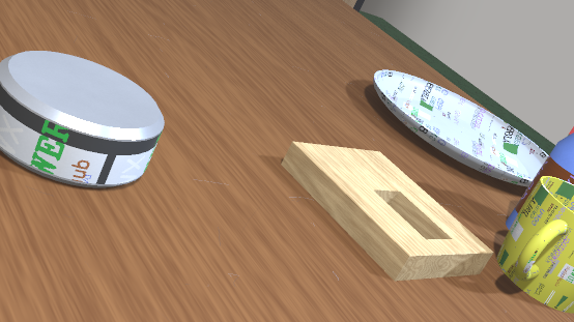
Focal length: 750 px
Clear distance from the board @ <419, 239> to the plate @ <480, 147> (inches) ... 5 inches
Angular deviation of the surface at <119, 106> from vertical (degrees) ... 90 degrees
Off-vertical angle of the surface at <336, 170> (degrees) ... 90 degrees
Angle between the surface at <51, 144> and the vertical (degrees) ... 0 degrees
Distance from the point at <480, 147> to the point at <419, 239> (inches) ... 13 inches
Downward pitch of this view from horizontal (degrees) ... 21 degrees
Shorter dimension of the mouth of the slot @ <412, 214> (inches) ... 1 inch
